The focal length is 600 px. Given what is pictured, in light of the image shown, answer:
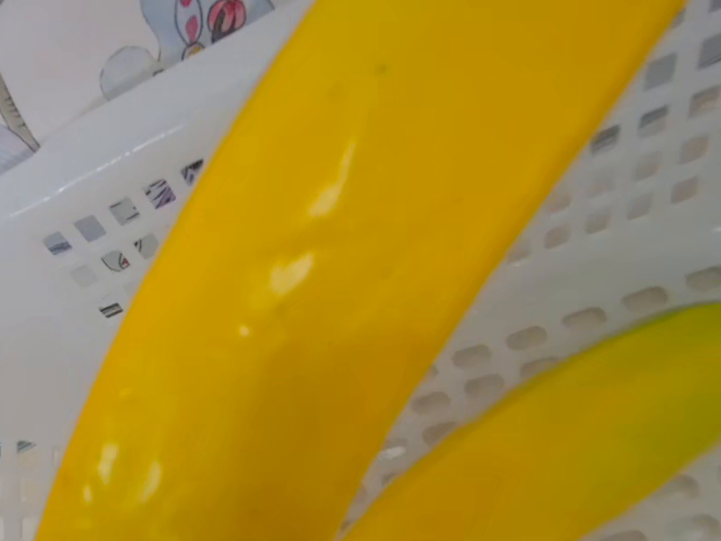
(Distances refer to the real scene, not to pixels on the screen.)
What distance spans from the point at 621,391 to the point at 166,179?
0.123m

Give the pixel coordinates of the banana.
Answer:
(294, 380)

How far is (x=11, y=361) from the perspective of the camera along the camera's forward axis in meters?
0.145

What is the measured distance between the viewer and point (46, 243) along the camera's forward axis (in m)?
0.140

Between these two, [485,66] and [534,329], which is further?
[534,329]

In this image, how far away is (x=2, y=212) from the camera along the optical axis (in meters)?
0.133

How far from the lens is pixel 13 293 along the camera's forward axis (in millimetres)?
142

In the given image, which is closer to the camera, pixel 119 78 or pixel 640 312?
pixel 119 78

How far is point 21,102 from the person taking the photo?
149 millimetres

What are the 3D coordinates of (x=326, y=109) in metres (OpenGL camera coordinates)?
(-0.004, 0.014, -0.060)

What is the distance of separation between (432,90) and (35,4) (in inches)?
4.66

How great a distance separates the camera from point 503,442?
172mm

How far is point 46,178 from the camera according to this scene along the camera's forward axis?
136 mm

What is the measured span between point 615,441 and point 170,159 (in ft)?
0.417

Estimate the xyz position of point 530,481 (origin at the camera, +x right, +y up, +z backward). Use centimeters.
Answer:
(4.0, -5.0, -16.8)

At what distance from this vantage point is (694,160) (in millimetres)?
195

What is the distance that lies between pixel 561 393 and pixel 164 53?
5.25 inches
